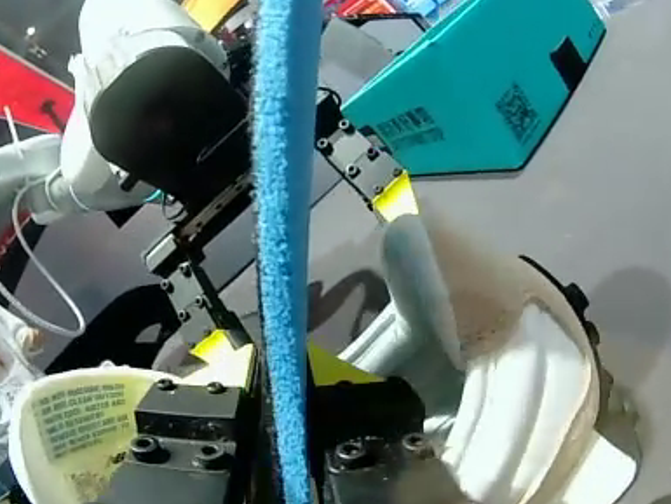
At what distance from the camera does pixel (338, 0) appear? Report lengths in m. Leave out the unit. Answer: 6.412
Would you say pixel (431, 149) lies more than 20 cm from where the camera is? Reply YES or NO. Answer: YES
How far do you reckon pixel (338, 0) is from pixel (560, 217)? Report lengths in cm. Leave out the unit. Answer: 803.9
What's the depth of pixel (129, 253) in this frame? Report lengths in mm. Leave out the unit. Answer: 2261
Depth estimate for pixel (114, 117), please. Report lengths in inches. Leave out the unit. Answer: 5.0
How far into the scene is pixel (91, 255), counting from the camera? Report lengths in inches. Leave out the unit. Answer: 86.1
